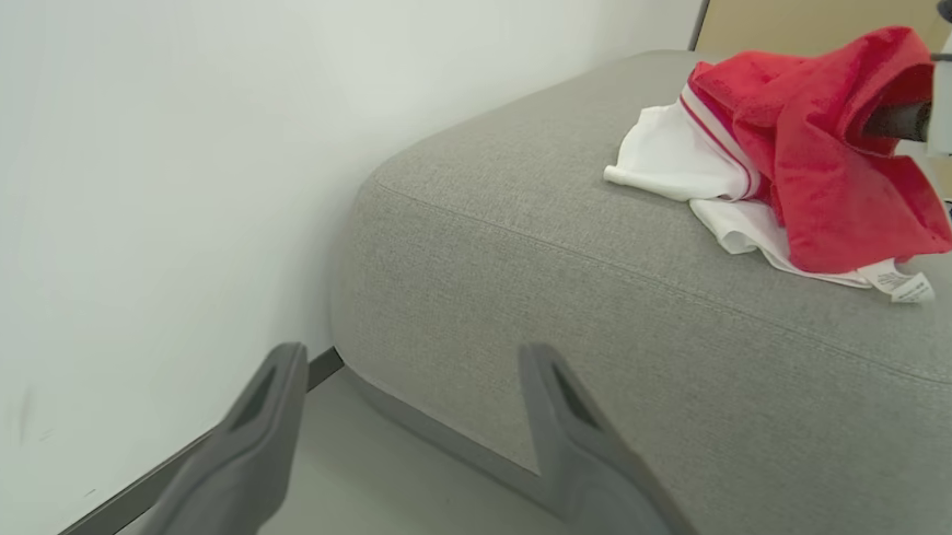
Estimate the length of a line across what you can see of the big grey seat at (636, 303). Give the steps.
Real size ≈ 51.0 cm
Endpoints: (417, 143), (950, 533)
Apparent size = √((950 - 417)² + (533 - 143)²) = 660 px
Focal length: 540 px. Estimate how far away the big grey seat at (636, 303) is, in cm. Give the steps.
Depth = focal length · real size / apparent size = 540 · 51.0 / 660 = 41.7 cm
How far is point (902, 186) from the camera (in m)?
0.342
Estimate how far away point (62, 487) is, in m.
0.471
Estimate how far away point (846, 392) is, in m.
0.331
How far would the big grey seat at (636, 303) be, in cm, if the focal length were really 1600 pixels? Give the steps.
Depth = focal length · real size / apparent size = 1600 · 51.0 / 660 = 123.6 cm
